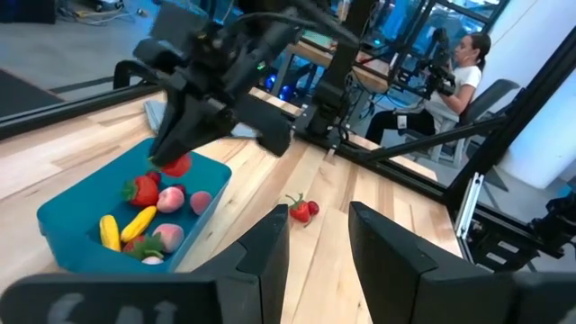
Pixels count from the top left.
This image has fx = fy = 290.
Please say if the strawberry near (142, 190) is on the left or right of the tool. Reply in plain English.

Compared with the jaws, the strawberry near (142, 190) is off to the left.

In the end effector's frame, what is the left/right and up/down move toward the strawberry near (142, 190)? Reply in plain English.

To line the gripper up with the strawberry near (142, 190) in its own frame, it should move 19.8 centimeters to the left and 10.0 centimeters down.

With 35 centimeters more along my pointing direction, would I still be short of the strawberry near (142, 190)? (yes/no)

no

